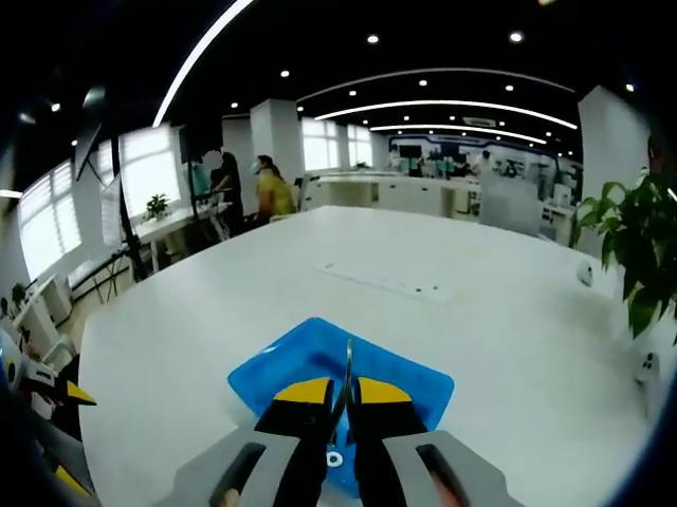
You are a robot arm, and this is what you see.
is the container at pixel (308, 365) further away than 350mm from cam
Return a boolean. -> False
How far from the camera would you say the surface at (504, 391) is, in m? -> 0.174m.
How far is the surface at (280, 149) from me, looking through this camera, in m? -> 3.420m.
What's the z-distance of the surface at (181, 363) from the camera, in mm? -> 237mm.
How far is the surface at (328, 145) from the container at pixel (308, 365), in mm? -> 5702mm.
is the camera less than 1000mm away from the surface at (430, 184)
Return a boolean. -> False
